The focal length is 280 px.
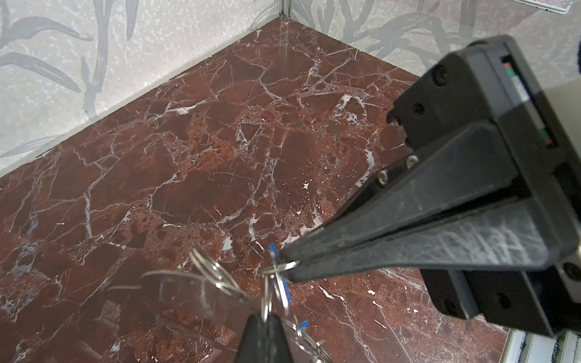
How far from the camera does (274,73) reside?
25.35 inches

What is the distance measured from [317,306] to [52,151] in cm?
51.8

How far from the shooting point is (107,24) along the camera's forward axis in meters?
0.492

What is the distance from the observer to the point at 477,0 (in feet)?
1.907

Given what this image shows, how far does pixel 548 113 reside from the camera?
0.111 m

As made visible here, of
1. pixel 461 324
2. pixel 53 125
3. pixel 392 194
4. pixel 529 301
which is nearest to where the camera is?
pixel 392 194

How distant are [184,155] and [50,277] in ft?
0.825

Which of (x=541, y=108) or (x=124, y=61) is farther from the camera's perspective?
(x=124, y=61)

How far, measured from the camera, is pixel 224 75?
0.629m

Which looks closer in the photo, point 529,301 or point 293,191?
point 529,301

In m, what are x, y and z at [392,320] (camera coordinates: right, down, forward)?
(0.125, 0.162, 0.374)

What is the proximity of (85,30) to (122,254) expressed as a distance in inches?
15.17

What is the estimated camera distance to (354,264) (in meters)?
0.096

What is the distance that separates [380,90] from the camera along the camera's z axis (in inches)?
24.96

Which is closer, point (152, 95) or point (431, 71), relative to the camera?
point (431, 71)

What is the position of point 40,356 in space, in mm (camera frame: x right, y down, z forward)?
(-294, 192, 312)

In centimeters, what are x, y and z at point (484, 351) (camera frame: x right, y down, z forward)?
(22.7, 18.7, 36.6)

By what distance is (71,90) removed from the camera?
1.625 ft

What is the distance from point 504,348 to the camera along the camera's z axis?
372 mm

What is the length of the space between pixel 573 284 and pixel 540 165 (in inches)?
1.57

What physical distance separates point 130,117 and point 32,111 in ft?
0.524

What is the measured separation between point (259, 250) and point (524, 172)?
345 mm

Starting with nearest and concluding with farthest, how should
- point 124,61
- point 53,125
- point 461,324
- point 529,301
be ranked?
point 529,301, point 461,324, point 53,125, point 124,61
